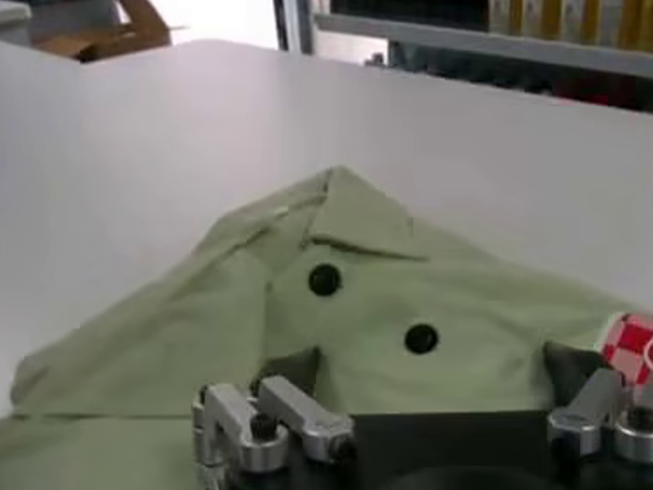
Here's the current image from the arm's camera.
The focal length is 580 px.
[request] Roughly how far is point x=631, y=98 from the shirt located at x=346, y=331 in the actual scene in m? Number only.
[reply] 1.090
[request] Need the farther of point x=247, y=296 and point x=264, y=11 from the camera.
[reply] point x=264, y=11
[request] the depth at the shirt located at x=346, y=331 in m? Number only.
[reply] 0.275
[request] I'd like the distance from the camera to point x=316, y=106. I need it in m. Number only.
[reply] 0.559
[request] What distance separates point x=178, y=433 from the camera in m? Number only.
[reply] 0.234
[request] Can you measure point x=200, y=353 to point x=264, y=11 in m? Number only.
[reply] 2.394
